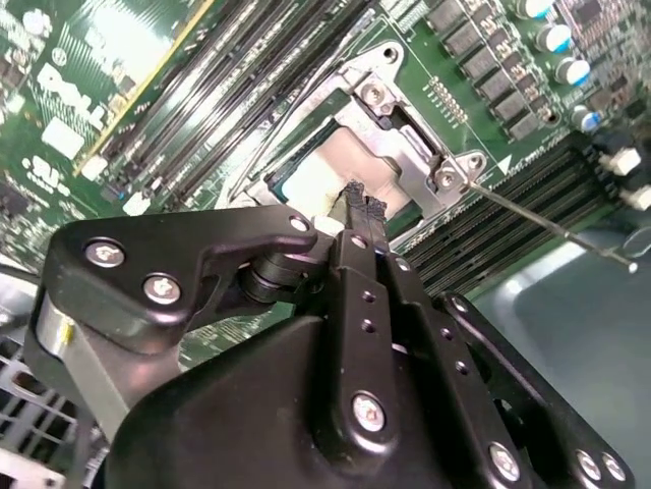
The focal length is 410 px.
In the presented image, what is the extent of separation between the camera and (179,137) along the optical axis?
0.16 metres

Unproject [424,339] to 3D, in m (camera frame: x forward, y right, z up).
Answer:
(0.090, 0.022, -0.022)

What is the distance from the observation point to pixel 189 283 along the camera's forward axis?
7.5 cm

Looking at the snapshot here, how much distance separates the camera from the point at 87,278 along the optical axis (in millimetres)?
65

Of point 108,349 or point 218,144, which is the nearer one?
point 108,349

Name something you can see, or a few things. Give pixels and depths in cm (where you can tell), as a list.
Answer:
- chip (310,175): 16.1 cm
- thin metal locking lever (545,221)

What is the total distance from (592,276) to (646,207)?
34 millimetres

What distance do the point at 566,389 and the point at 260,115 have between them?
15.4 centimetres

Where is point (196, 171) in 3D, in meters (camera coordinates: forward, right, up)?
(0.167, -0.052, 0.029)

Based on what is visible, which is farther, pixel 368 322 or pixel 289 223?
pixel 289 223

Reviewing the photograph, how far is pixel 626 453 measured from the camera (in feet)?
0.41

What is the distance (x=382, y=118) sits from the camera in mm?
154

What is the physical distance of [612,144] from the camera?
0.14 metres

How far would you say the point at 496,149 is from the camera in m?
0.16

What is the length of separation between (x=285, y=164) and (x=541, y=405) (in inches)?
4.68

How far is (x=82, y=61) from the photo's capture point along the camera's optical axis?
0.15 metres

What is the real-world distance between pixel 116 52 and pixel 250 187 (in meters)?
0.07
